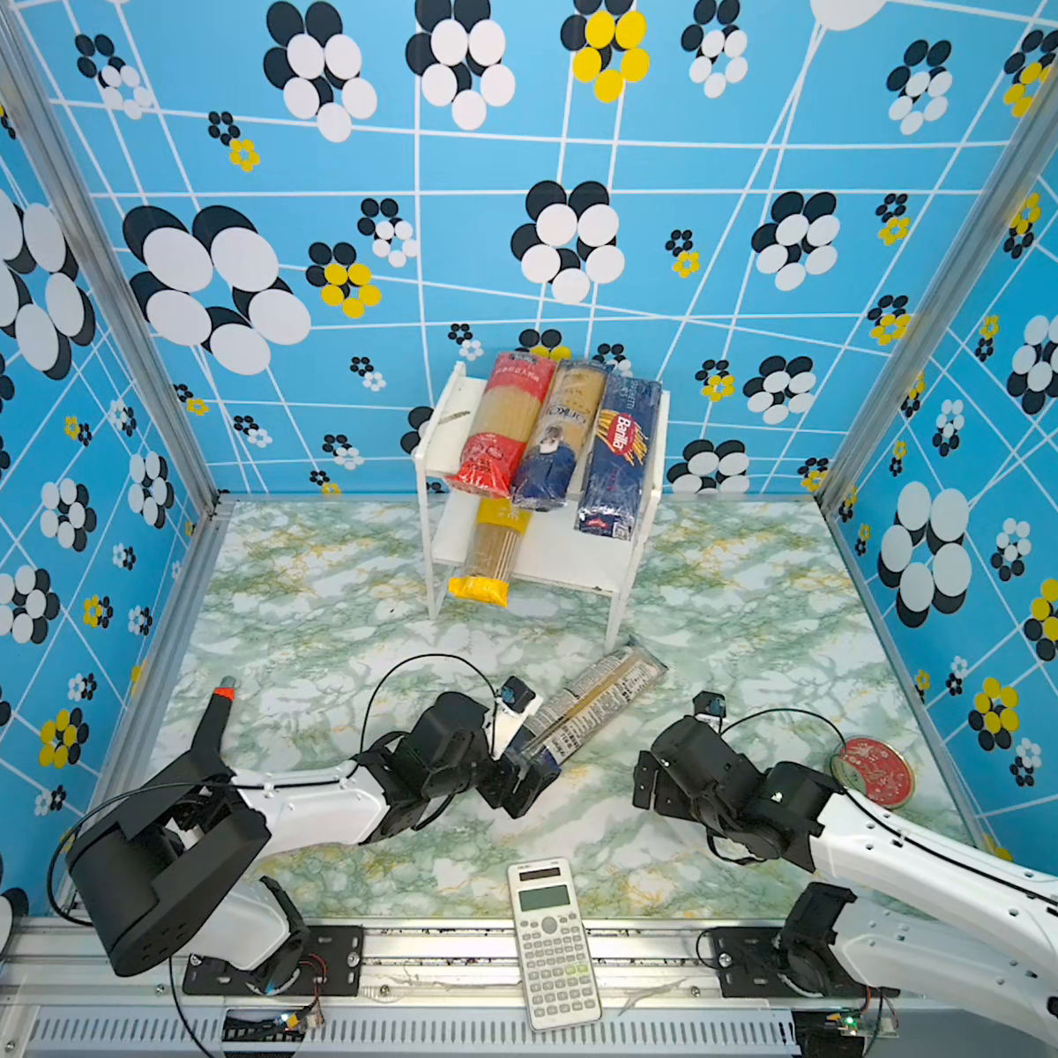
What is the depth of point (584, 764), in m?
0.907
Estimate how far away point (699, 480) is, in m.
1.249
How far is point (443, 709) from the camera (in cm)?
68.3
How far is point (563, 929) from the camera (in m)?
0.761
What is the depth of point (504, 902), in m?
0.796
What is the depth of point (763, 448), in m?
1.175
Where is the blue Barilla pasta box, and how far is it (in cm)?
(625, 423), 78.9 cm
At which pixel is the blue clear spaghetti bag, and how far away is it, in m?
(564, 420), 0.808 m
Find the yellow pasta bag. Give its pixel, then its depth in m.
(502, 527), 0.925 m
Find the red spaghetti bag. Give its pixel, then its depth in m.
(489, 462), 0.741 m
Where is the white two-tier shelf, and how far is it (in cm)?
(546, 555), 92.4 cm
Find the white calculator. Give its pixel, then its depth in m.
(553, 942), 0.751 m
